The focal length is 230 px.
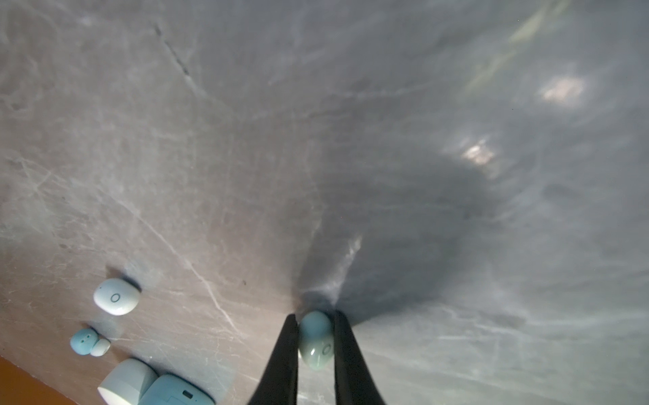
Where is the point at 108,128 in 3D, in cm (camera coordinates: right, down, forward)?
(-7.4, -2.3, 8.1)

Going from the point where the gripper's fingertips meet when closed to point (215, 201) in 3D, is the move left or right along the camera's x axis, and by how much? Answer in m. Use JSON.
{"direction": "left", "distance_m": 0.038}

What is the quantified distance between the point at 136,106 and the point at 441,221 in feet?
0.323

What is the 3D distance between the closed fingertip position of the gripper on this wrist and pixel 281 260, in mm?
32

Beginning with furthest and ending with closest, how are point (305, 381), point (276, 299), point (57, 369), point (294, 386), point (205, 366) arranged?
1. point (57, 369)
2. point (205, 366)
3. point (305, 381)
4. point (276, 299)
5. point (294, 386)

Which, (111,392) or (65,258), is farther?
(111,392)

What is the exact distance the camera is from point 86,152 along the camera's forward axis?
3.53 inches

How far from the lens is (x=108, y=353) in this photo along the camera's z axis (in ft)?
0.721

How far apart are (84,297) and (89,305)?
11 millimetres

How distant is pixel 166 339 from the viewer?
16.1 centimetres

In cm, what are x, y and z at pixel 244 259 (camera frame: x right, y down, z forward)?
(-3.0, 2.4, 9.4)

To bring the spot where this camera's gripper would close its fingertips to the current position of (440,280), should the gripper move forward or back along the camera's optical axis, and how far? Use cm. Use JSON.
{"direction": "back", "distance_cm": 2.3}

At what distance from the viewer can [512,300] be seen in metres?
0.068

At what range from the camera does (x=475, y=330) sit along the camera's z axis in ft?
0.257

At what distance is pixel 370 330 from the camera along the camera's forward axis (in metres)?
0.094

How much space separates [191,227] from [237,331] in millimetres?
67

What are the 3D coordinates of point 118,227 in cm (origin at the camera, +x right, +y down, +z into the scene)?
(-9.6, 1.3, 10.9)

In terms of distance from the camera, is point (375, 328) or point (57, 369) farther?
point (57, 369)

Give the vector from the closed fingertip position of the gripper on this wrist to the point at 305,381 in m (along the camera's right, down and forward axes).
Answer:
(-0.007, 0.049, 0.038)

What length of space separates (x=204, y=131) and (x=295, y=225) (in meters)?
0.040

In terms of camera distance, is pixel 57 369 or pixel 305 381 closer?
pixel 305 381

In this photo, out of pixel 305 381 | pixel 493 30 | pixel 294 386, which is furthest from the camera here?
pixel 305 381

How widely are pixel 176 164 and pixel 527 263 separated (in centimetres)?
11.1

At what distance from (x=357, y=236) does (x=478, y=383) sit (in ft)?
0.261

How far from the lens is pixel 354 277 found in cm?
8.2

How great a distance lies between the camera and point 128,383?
0.186 m

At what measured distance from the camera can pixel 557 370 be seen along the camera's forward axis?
77 millimetres
